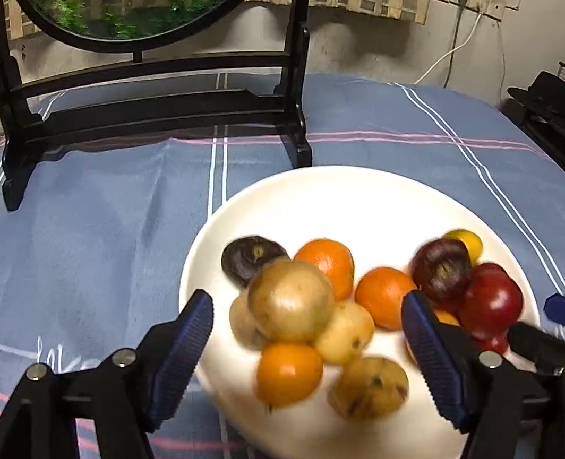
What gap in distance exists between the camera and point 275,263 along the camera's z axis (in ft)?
0.551

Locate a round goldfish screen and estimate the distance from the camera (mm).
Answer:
[147,105], 320 mm

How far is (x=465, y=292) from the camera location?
173 millimetres

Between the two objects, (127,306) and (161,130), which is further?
(161,130)

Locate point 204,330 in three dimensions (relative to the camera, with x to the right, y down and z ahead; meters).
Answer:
(-0.027, 0.035, 0.108)

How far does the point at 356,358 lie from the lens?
168 mm

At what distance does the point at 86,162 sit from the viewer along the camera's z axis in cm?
32.0

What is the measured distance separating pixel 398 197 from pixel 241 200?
14.1 cm

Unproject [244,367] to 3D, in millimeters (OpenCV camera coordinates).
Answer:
(-24, 82, 182)

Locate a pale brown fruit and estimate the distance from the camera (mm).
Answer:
(290, 302), 154 mm

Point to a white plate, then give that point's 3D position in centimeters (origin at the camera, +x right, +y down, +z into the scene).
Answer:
(333,201), at (4.4, -2.4, 28.1)

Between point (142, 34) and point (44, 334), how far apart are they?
283 mm

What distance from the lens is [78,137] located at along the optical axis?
12.51 inches

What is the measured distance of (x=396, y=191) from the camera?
11.17 inches

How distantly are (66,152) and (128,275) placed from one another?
0.227 meters

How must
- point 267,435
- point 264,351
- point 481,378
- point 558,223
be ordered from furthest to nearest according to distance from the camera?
point 558,223 > point 264,351 > point 267,435 > point 481,378

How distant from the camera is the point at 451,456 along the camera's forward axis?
0.123 metres

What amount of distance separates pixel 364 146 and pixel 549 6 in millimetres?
1274

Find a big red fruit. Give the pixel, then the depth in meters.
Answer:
(492,302), 0.154 meters

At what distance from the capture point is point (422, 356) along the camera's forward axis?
0.092 meters

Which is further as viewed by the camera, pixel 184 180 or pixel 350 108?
pixel 350 108
